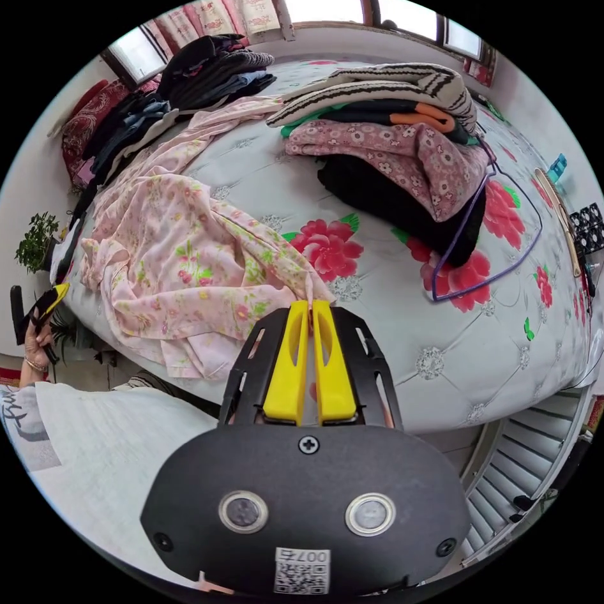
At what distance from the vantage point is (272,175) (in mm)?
226

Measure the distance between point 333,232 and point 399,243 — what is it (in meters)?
0.08

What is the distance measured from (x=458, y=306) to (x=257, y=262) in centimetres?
23.0

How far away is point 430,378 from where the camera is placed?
15.0 cm

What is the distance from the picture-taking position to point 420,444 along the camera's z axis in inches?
1.51

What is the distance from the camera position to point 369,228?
0.629 feet

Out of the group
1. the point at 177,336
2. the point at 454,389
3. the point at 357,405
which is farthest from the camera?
the point at 177,336

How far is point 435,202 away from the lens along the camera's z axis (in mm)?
136

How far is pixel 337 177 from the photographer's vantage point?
0.599ft

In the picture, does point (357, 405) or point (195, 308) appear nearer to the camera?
point (357, 405)

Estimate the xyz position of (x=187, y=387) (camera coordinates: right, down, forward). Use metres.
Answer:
(-0.149, 0.109, 0.188)

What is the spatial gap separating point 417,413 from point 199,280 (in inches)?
11.32

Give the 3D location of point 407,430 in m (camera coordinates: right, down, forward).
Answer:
(0.114, 0.137, 0.143)

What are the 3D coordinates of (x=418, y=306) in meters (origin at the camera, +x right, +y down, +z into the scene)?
(0.124, 0.004, 0.167)

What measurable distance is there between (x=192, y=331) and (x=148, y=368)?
0.434ft

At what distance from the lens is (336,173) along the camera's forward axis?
0.597 ft

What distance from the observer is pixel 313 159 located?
0.22 metres

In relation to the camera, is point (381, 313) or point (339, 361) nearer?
point (339, 361)

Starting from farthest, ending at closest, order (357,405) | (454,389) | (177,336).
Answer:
1. (177,336)
2. (454,389)
3. (357,405)

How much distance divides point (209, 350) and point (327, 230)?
0.627ft

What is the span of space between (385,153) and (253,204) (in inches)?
6.87

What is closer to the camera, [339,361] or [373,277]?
[339,361]

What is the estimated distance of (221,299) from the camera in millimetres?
173
